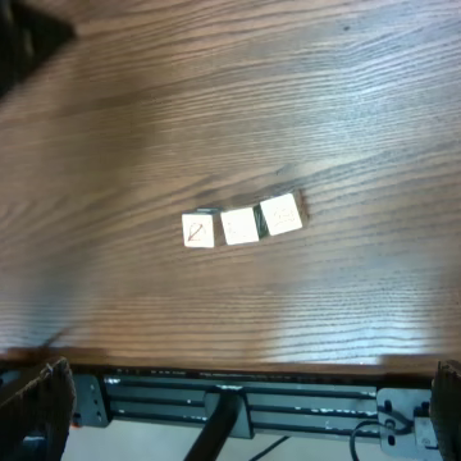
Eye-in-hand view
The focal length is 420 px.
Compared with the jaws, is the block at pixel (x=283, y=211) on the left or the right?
right

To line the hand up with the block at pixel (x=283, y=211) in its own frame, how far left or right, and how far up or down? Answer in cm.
right: 2.7, then down: 6.2

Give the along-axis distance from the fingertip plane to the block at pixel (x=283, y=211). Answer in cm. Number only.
25.4

